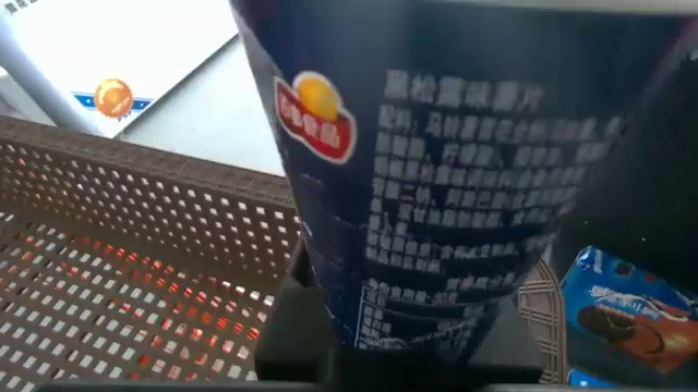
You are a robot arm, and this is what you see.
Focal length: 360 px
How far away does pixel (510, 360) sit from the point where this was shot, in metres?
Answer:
0.066 metres
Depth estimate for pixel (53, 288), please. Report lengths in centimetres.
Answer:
24.4 centimetres
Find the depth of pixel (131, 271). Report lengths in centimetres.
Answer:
25.0 centimetres
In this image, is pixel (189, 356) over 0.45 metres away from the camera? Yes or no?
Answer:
no
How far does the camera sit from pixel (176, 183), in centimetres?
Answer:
20.0 centimetres
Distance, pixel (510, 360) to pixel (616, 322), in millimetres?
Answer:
457 millimetres
